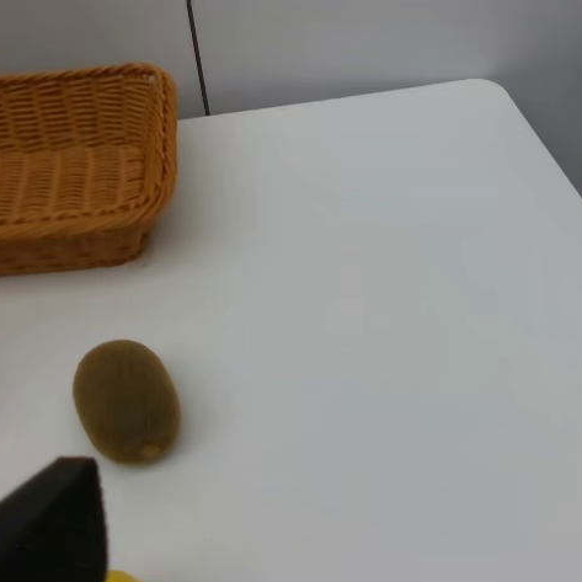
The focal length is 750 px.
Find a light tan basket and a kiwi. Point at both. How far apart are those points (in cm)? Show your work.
Light tan basket: pixel (52, 161), depth ≈ 58.4 cm
Kiwi: pixel (127, 401), depth ≈ 39.4 cm
Offset in the image plane ≈ 19.5 cm
Depth offset = 58.4 − 39.4 = 19.0 cm
Straight-line distance = √(offset in the image plane² + depth offset²) = √(19.5² + 19.0²) = 27.2 cm
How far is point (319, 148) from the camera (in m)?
0.610
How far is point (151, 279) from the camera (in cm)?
51.0
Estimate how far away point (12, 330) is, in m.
0.478
